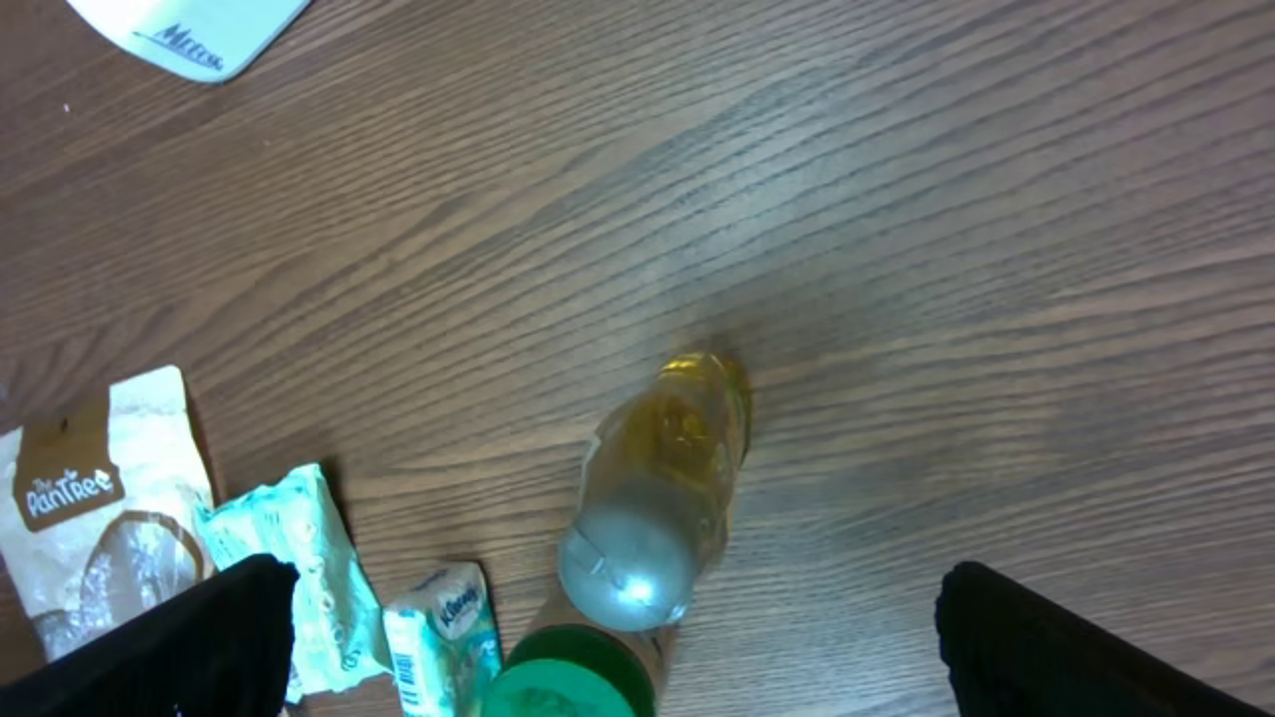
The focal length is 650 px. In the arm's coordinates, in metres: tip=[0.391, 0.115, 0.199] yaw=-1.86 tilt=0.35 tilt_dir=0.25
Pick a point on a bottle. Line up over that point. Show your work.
Bottle: at (644, 540)
Spot straight below the gripper: (680, 469)
Error right in the image ~ -0.005 m
Error up in the image ~ -0.011 m
Image right, in the arm's axes = (cos(yaw), sin(yaw)) = (cos(-1.86), sin(-1.86)) = (-0.285, -0.958)
Image up, in the arm's axes = (-sin(yaw), cos(yaw)) = (0.958, -0.285)
Move = error right * image right + error up * image up = -0.005 * (-0.285, -0.958) + (-0.011) * (0.958, -0.285) = (-0.009, 0.008) m
Goal = tip + move = (0.391, 0.115) + (-0.009, 0.008) = (0.382, 0.123) m
Distance to move = sqrt((-0.009)**2 + 0.008**2) = 0.012 m
Lined up to begin with (within 0.02 m)? 0.012 < 0.02, so yes
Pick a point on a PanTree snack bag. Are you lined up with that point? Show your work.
PanTree snack bag: at (104, 477)
Spot straight below the gripper: (680, 469)
Error right in the image ~ -0.331 m
Error up in the image ~ -0.066 m
Image right, in the arm's axes = (cos(yaw), sin(yaw)) = (cos(-1.86), sin(-1.86)) = (-0.285, -0.958)
Image up, in the arm's axes = (-sin(yaw), cos(yaw)) = (0.958, -0.285)
Move = error right * image right + error up * image up = -0.331 * (-0.285, -0.958) + (-0.066) * (0.958, -0.285) = (0.031, 0.336) m
Goal = tip + move = (0.391, 0.115) + (0.031, 0.336) = (0.422, 0.451) m
Distance to move = sqrt(0.031**2 + 0.336**2) = 0.337 m
Lined up (within 0.02 m)? 0.337 >= 0.02, so no
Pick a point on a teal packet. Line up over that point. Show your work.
Teal packet: at (281, 520)
Spot straight below the gripper: (680, 469)
Error right in the image ~ -0.214 m
Error up in the image ~ -0.078 m
Image right, in the arm's axes = (cos(yaw), sin(yaw)) = (cos(-1.86), sin(-1.86)) = (-0.285, -0.958)
Image up, in the arm's axes = (-sin(yaw), cos(yaw)) = (0.958, -0.285)
Move = error right * image right + error up * image up = -0.214 * (-0.285, -0.958) + (-0.078) * (0.958, -0.285) = (-0.014, 0.227) m
Goal = tip + move = (0.391, 0.115) + (-0.014, 0.227) = (0.377, 0.342) m
Distance to move = sqrt((-0.014)**2 + 0.227**2) = 0.227 m
Lined up to begin with (within 0.02 m)? 0.227 >= 0.02, so no
